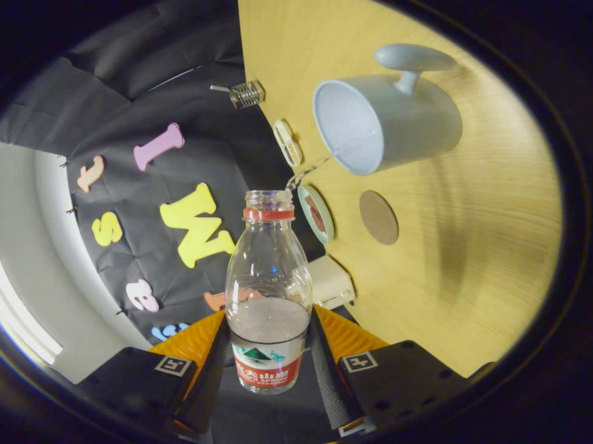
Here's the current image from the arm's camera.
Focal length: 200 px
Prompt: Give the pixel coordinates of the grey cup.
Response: (x=381, y=121)

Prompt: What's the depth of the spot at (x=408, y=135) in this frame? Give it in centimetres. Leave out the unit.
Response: 10.5

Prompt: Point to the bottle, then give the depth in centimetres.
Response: (x=269, y=290), 10.2 centimeters

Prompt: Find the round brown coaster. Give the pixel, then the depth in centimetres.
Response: (x=378, y=217), 33.9 centimeters

